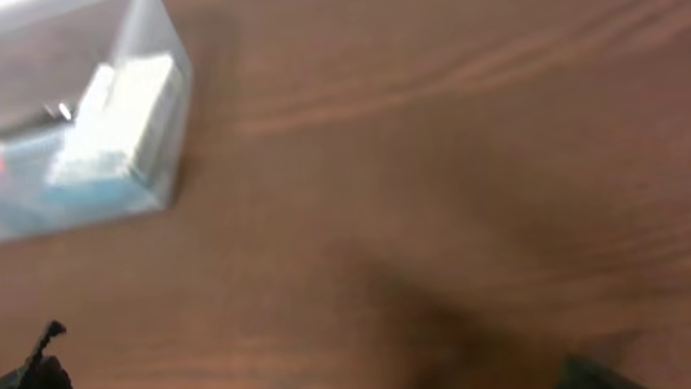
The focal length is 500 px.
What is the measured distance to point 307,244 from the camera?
312 millimetres

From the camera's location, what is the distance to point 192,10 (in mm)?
514

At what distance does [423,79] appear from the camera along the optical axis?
37.3 cm

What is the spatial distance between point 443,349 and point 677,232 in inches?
5.24

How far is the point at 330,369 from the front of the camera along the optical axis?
0.263m

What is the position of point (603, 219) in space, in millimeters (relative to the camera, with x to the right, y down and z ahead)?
(138, 14, 278)

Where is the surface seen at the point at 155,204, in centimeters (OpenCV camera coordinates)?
(-13.9, 0.7, 35.6)

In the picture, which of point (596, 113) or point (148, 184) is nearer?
point (596, 113)

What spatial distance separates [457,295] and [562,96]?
15.4cm

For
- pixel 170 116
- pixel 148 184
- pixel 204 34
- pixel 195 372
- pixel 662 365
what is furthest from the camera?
pixel 204 34

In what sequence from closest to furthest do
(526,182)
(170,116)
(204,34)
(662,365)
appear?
1. (662,365)
2. (526,182)
3. (170,116)
4. (204,34)

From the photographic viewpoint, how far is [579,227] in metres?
0.279

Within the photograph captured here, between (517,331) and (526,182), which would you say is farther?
(526,182)

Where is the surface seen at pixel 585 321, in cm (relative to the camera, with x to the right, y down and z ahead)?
(11.6, 6.2, 25.0)

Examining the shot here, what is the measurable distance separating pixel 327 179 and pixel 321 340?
0.367 ft

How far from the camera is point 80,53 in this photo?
0.439 meters

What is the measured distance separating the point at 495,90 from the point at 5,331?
378mm

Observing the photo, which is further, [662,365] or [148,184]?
[148,184]

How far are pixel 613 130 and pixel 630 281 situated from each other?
9.9cm

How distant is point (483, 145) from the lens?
0.326 meters

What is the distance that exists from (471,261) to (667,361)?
98mm

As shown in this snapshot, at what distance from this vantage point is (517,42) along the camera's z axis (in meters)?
0.372

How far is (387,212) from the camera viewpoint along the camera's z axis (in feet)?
1.026
